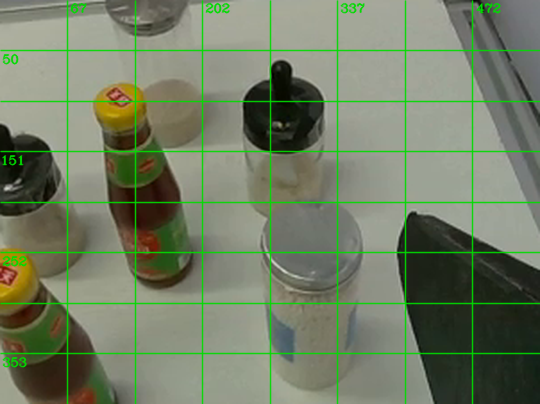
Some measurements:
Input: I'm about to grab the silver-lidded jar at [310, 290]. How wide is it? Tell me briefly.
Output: The estimated width of the silver-lidded jar at [310, 290] is 2 inches.
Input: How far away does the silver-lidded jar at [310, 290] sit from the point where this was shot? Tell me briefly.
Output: Along the camera's viewing axis, the silver-lidded jar at [310, 290] is 15 inches out.
